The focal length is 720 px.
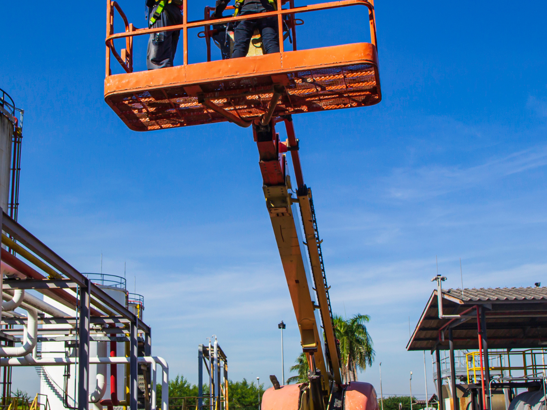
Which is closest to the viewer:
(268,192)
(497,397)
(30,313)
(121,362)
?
(268,192)

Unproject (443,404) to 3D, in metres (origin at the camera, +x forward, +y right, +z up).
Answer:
(25.93, 5.99, -7.09)

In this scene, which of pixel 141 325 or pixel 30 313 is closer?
pixel 30 313

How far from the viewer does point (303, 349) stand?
1137cm

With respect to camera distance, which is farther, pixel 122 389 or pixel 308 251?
pixel 122 389

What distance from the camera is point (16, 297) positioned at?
41.1 ft

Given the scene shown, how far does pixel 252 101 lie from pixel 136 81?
4.03ft

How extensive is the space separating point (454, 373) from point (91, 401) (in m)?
11.6

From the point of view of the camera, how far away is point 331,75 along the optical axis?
23.4ft

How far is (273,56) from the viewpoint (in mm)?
7020

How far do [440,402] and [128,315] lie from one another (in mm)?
13694

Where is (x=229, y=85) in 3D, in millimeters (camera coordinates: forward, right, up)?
(7136, -440, 1176)

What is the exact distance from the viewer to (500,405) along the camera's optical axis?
23.8 meters

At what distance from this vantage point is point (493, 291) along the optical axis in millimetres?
21704

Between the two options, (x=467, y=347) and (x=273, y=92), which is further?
(x=467, y=347)

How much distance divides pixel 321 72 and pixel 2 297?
8.93 metres

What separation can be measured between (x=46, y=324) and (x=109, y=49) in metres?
11.2

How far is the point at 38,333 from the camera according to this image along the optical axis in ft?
58.7

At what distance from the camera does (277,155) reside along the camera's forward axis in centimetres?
824

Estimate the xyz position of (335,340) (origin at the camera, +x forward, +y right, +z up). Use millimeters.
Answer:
(11842, 1011, -2230)

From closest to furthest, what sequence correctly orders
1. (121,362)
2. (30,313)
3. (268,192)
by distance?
(268,192) → (30,313) → (121,362)

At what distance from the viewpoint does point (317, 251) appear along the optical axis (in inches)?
418

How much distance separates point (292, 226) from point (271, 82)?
2603 mm
